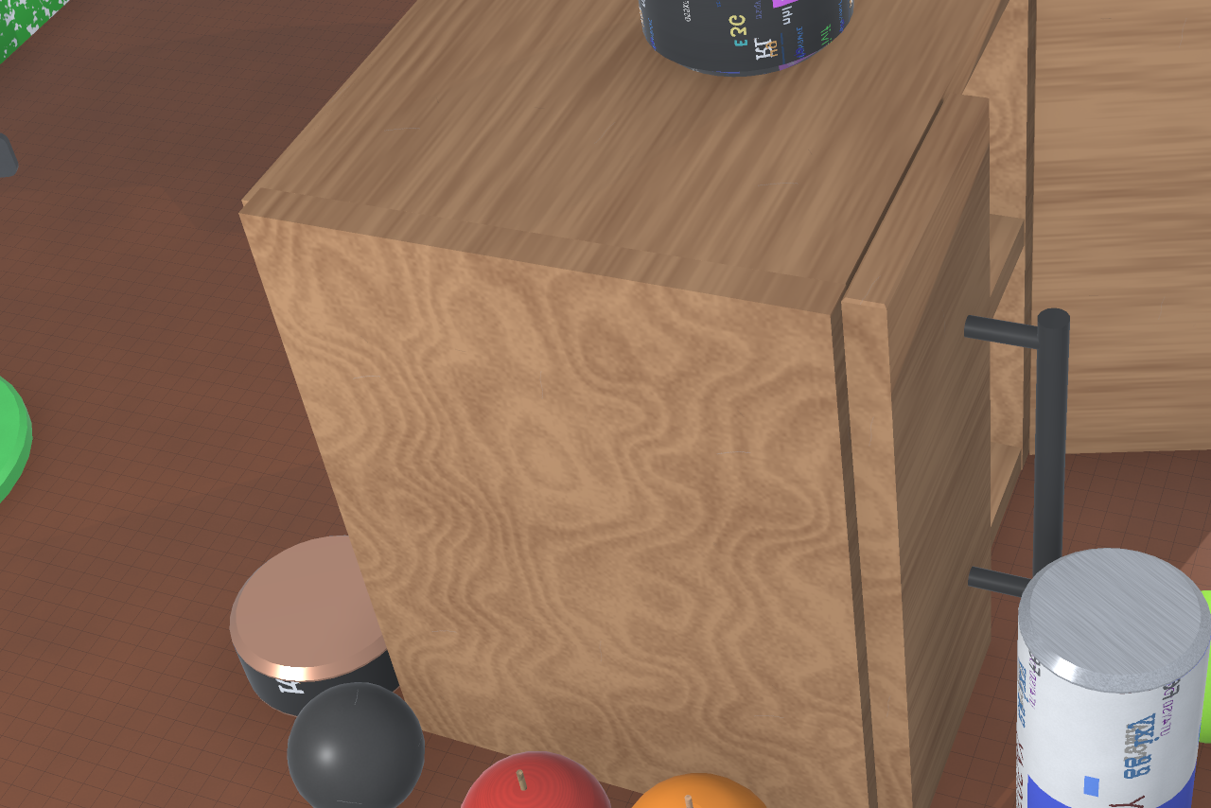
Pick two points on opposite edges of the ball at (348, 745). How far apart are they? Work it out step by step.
Physical size ≈ 5.5 cm
Edge pixels: (288, 745), (424, 745)
Size in pixels = 424 - 288 = 136 px
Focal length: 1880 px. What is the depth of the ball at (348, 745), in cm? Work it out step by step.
Depth = focal length * physical size / size in pixels = 1880 * 5.5 / 136 = 76.0 cm
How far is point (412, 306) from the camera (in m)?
0.628
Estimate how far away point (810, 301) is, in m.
0.557
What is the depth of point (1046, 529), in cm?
69.9
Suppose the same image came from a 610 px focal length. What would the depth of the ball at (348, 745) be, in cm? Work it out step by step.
Depth = focal length * physical size / size in pixels = 610 * 5.5 / 136 = 24.7 cm
